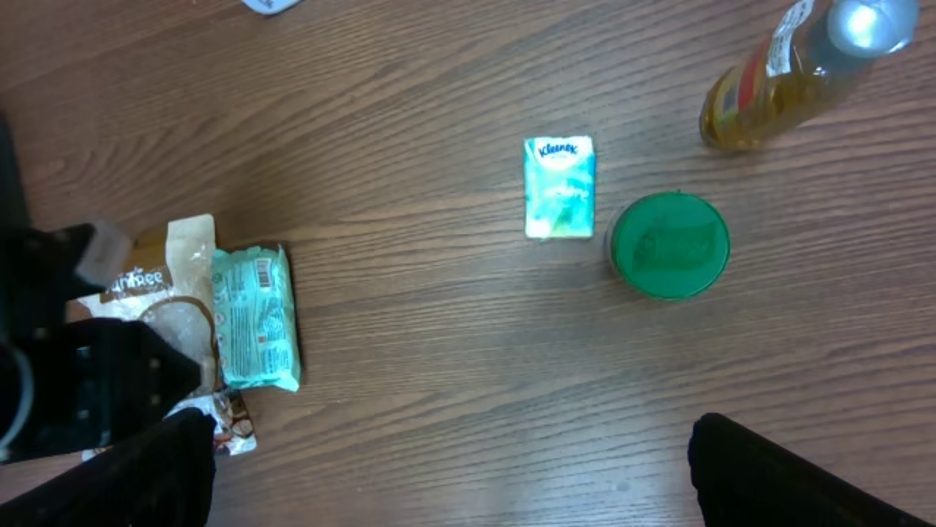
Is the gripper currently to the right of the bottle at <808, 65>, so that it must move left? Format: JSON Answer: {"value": false}
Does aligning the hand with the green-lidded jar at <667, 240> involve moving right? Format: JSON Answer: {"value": true}
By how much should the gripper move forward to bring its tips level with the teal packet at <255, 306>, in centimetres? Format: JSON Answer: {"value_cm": 29.2}
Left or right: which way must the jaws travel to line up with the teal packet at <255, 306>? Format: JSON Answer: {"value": "left"}
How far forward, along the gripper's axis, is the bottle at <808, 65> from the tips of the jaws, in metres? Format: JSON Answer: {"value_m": 0.161}
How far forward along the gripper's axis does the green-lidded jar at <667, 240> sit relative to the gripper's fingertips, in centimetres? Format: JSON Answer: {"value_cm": 19.2}
